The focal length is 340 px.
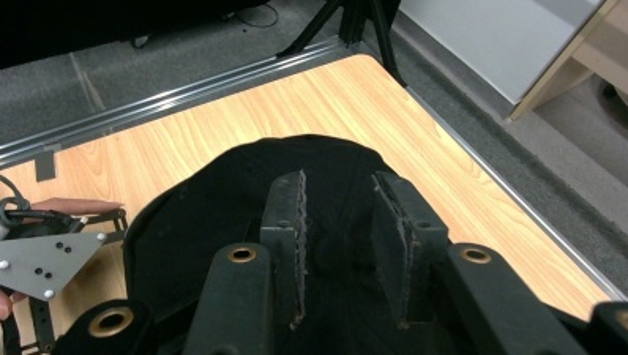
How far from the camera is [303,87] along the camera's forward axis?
0.564 meters

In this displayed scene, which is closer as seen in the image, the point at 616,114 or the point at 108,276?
the point at 108,276

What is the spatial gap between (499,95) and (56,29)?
5.565 ft

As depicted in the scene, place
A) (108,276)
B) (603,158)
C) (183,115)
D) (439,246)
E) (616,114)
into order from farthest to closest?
(616,114), (603,158), (183,115), (108,276), (439,246)

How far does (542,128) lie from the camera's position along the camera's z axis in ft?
4.736

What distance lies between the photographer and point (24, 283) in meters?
0.240

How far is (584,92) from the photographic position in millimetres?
1607

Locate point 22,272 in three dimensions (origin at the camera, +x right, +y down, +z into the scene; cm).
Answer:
(-20.7, 6.7, 23.9)

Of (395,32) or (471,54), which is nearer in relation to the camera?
(471,54)

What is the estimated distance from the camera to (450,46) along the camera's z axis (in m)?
1.543

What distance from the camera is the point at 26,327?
0.297 m

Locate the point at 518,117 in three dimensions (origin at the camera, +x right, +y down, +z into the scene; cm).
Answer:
(86.5, -25.4, 145.4)

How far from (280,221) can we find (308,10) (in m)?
1.891

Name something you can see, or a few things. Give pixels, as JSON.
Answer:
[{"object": "black fabric", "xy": [205, 218]}]

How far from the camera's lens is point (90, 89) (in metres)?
1.307

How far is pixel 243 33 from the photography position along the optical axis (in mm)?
1594

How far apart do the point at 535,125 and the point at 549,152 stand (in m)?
0.142

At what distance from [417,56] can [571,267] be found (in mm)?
1420
